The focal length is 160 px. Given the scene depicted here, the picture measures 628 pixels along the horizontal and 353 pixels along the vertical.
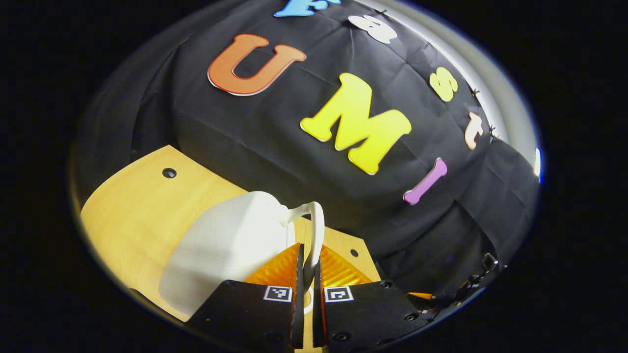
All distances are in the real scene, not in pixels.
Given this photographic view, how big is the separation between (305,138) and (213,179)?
1.201 feet

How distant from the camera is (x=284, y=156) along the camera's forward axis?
49.0cm

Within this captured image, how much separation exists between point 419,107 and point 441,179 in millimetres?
442

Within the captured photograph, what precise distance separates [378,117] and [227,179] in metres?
0.58

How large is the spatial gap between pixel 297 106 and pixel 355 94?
18.2 cm

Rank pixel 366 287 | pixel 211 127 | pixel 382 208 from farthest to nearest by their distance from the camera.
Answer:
pixel 382 208 → pixel 211 127 → pixel 366 287

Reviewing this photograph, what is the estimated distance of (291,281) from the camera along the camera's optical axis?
7.4 cm

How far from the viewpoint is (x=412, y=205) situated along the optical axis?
669 mm

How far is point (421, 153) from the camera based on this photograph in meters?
0.52

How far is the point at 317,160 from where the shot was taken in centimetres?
50.5

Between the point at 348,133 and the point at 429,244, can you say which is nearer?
the point at 348,133

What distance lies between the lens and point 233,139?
446 mm

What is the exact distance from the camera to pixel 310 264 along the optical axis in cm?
9.9

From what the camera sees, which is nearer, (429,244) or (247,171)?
(247,171)

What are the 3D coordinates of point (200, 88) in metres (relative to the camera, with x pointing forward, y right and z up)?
(0.334, -0.380, 0.343)

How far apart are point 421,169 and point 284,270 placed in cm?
69.5

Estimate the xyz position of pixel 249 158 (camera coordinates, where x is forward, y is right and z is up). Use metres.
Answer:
(0.482, -0.210, 0.075)

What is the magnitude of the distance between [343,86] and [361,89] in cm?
5.8

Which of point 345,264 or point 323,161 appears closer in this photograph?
point 345,264

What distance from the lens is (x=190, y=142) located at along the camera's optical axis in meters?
0.42

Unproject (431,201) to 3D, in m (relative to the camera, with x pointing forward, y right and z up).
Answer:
(0.675, 0.656, -0.150)

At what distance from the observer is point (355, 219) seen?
2.193 feet

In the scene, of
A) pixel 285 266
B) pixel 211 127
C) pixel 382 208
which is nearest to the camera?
pixel 285 266
